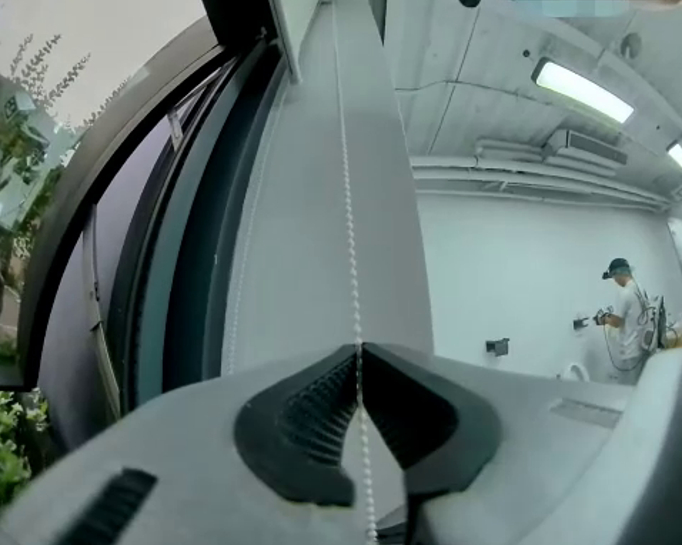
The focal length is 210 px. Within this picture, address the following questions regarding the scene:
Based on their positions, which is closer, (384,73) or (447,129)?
(384,73)

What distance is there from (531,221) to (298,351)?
260.0 centimetres

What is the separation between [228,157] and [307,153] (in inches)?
4.24

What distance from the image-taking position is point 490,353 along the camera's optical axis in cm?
153.0

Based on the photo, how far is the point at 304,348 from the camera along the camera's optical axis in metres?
0.218

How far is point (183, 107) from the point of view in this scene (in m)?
0.254

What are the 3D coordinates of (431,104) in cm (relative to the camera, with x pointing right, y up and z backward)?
(68.9, 125.9, -125.7)

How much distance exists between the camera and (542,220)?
5.694 ft

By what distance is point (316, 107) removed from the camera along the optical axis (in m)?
0.297

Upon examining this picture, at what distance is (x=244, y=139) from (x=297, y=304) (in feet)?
0.761

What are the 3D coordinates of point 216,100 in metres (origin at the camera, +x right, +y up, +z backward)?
(-0.174, 0.227, -0.214)

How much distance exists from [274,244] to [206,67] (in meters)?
0.377

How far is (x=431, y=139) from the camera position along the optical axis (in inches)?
61.74

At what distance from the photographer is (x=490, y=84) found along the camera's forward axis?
1000 mm

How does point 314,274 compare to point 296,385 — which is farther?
point 314,274

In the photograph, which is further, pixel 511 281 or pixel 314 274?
pixel 511 281

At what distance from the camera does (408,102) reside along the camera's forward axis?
49.57 inches
